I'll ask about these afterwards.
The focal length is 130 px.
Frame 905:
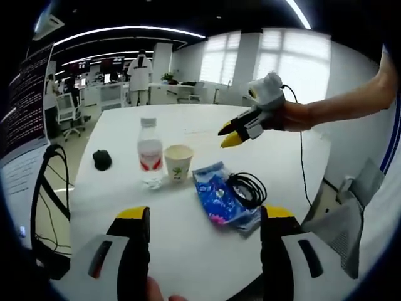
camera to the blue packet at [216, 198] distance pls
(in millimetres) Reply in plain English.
That's 290 millimetres.
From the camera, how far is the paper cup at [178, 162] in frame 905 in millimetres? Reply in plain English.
It's about 304 millimetres away.
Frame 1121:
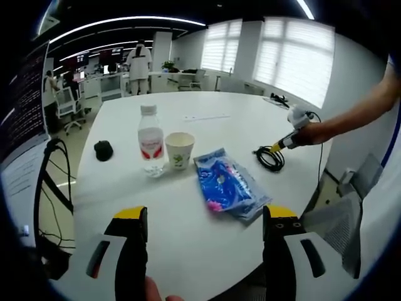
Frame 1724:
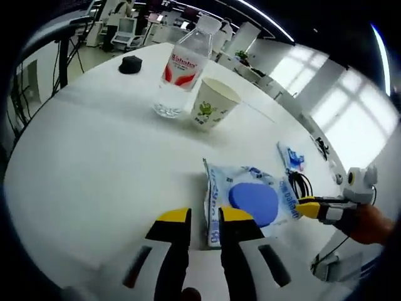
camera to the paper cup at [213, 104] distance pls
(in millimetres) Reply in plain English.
Looks like 195 millimetres.
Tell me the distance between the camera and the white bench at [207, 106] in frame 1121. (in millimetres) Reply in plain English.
Close to 819 millimetres.
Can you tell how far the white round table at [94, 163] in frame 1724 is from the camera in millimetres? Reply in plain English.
Maybe 116 millimetres.
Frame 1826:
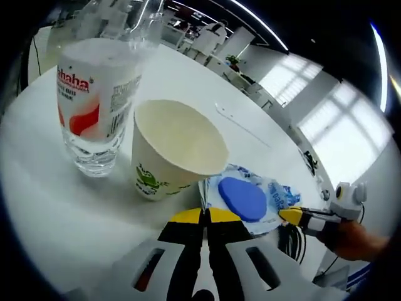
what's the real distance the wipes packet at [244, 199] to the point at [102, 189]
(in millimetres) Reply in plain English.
Straight line: 175 millimetres.
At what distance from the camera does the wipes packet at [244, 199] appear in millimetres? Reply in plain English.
I'd say 172 millimetres.
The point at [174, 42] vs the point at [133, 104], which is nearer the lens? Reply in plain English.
That's the point at [133, 104].
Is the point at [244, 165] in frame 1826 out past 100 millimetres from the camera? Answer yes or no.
yes
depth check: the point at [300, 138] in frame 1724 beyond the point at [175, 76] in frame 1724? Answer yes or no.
yes
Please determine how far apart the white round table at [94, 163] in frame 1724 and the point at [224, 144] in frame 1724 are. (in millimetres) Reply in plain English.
Around 216 millimetres.
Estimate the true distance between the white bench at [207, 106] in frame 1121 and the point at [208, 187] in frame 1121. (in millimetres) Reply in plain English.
About 639 millimetres apart.
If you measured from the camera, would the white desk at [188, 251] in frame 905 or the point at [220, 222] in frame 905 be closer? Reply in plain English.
It's the white desk at [188, 251] in frame 905.
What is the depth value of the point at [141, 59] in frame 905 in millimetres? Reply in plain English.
I'd say 2005 millimetres.
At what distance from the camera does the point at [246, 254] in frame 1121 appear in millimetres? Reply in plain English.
About 184 millimetres from the camera.
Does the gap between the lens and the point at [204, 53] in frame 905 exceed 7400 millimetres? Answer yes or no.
no
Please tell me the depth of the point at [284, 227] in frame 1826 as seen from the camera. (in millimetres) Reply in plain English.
I'd estimate 215 millimetres.
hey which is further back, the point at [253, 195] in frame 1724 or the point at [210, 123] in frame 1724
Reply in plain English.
The point at [210, 123] in frame 1724.
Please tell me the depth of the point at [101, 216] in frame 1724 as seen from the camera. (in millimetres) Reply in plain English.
It's 90 millimetres away.
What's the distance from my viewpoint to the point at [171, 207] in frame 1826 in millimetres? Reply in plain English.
131 millimetres from the camera.
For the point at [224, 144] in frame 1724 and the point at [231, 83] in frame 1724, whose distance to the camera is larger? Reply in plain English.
The point at [231, 83] in frame 1724 sits farther back.
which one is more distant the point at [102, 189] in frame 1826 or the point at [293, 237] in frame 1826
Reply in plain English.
The farther one is the point at [293, 237] in frame 1826.
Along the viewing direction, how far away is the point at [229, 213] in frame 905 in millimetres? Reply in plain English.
Somewhere near 251 millimetres.
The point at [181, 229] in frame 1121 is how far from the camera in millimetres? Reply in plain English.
About 220 millimetres.
